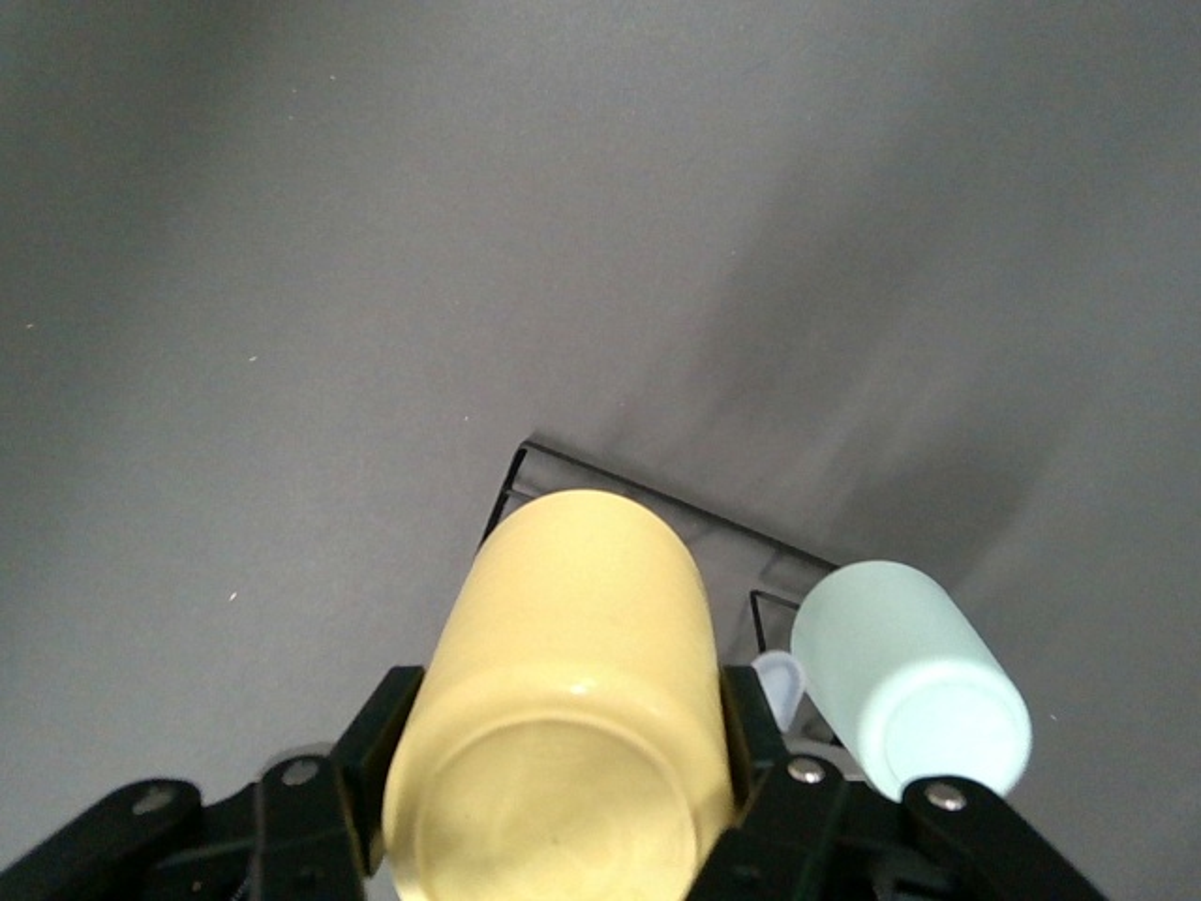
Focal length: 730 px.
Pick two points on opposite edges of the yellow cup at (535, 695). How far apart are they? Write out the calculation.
Real size: about 5.5 cm
Edges: (419, 695), (717, 695)
Apparent size = 717 - 419 = 298 px
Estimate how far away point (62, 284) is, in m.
0.36
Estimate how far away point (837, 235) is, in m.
0.36
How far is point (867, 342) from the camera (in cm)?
36.8
